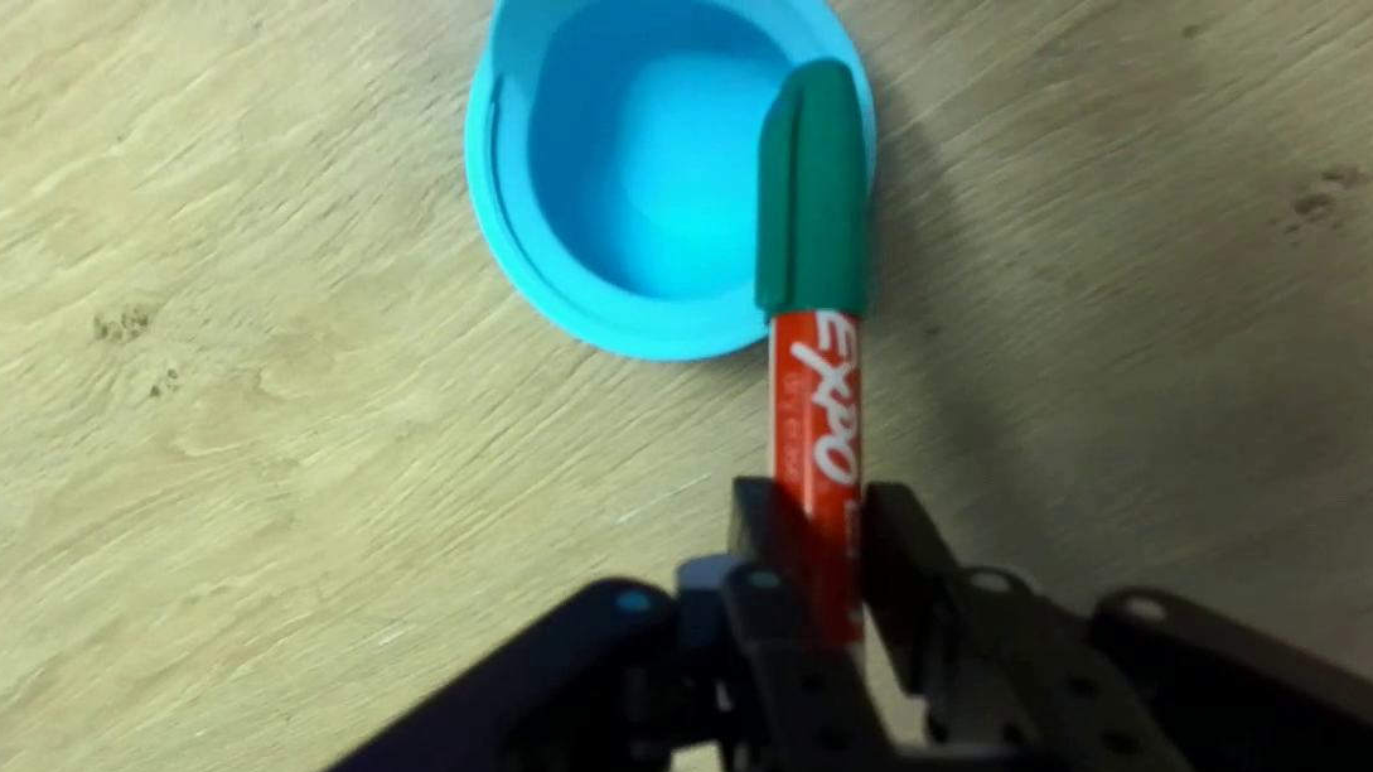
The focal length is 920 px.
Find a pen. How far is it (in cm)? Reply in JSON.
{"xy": [812, 146], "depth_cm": 17.4}
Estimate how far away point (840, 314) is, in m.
0.169
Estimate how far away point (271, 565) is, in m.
0.385
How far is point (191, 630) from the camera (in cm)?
40.6
